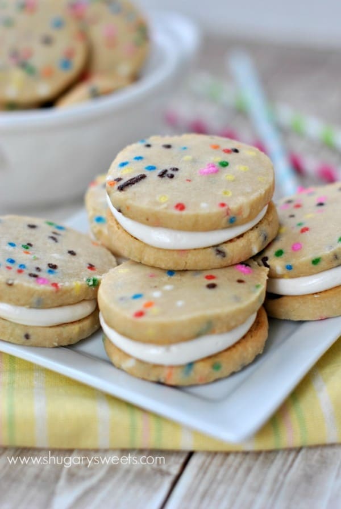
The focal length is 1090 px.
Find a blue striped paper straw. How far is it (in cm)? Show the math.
Position in the image: (263, 120)
Endpoints: (236, 50), (291, 193)
Size in the image = √((291 - 236)² + (193 - 50)²) = 153 px
Physical size ≈ 8.2 cm
Distance from the camera = focal length × physical size / size in the image = 1090 × 8.2 / 153 = 58.4 cm
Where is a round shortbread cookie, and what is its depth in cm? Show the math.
Position in the image: (191, 256)
Endpoints: (104, 244), (274, 236)
Size in the image = √((274 - 104)² + (244 - 236)²) = 170 px
Physical size ≈ 5.5 cm
Distance from the camera = focal length × physical size / size in the image = 1090 × 5.5 / 170 = 35.3 cm
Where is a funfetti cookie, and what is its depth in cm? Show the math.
Position in the image: (190, 202)
Endpoints: (108, 204), (270, 200)
Size in the image = √((270 - 108)² + (204 - 200)²) = 162 px
Physical size ≈ 5.2 cm
Distance from the camera = focal length × physical size / size in the image = 1090 × 5.2 / 162 = 35.0 cm
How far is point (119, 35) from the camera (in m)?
0.51
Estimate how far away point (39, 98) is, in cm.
49.2
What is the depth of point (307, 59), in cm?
72.6
